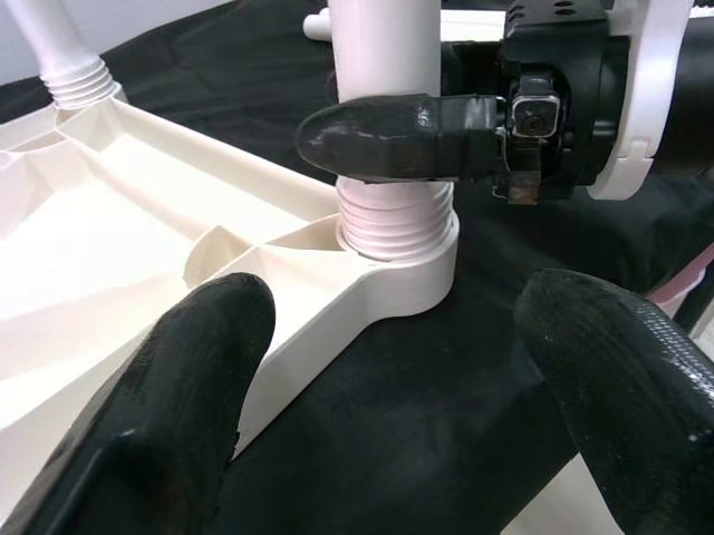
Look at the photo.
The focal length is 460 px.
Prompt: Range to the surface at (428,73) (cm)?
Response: 14.4 cm.

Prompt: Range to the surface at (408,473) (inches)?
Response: 6.8 in.

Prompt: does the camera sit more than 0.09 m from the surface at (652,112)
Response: Yes.

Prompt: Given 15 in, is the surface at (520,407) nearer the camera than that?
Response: Yes.

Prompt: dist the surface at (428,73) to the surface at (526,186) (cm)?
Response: 4.8 cm.

